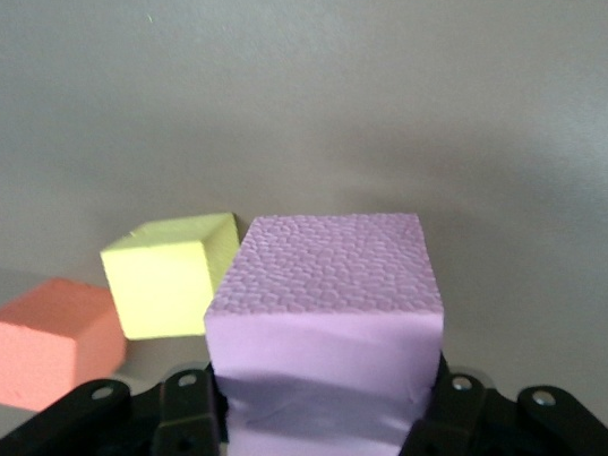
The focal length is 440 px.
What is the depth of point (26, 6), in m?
0.279
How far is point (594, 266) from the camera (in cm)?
31.0
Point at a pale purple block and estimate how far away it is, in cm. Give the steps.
Pixel: (325, 313)
Edges: (206, 335), (441, 333)
Size in the image = √((441 - 206)² + (335 - 333)²) = 235 px
True size ≈ 5.7 cm
Distance = focal length × true size / size in the image = 440 × 5.7 / 235 = 10.7 cm
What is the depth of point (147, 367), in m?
0.342
